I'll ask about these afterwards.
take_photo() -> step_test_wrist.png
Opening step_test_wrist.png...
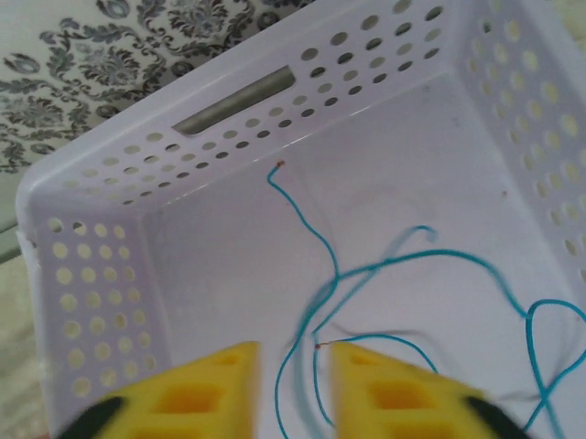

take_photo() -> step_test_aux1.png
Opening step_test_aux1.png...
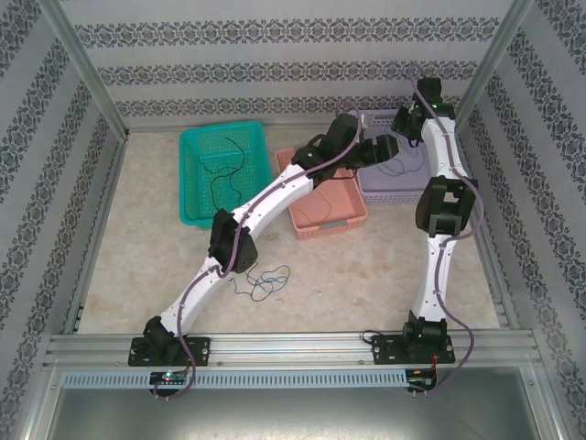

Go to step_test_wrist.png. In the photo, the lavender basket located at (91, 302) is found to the left of the gripper.
